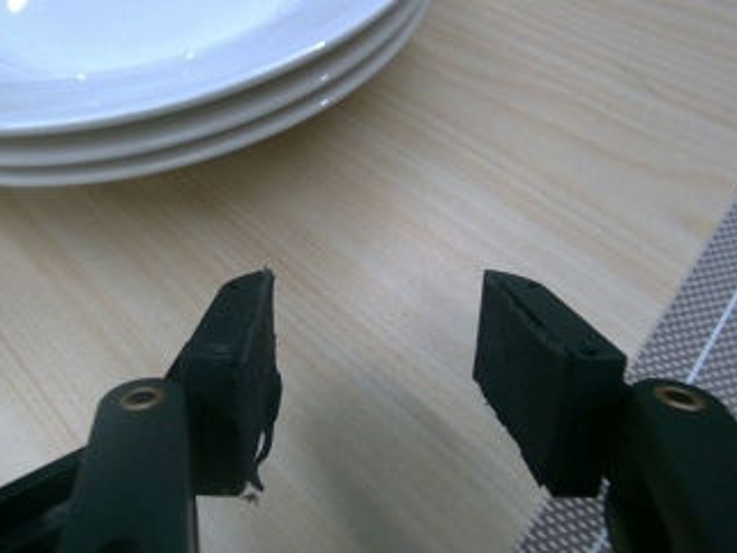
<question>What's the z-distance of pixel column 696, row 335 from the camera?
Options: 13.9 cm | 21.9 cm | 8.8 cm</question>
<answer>13.9 cm</answer>
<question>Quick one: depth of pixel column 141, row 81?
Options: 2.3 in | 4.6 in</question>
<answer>4.6 in</answer>
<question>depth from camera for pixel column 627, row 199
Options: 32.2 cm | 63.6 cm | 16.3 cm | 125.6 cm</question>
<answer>16.3 cm</answer>
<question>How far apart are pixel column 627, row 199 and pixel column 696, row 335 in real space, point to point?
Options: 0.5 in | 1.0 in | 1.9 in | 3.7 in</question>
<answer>1.9 in</answer>
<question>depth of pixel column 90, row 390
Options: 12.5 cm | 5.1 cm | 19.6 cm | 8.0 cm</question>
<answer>12.5 cm</answer>
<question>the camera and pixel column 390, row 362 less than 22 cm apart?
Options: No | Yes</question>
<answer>Yes</answer>
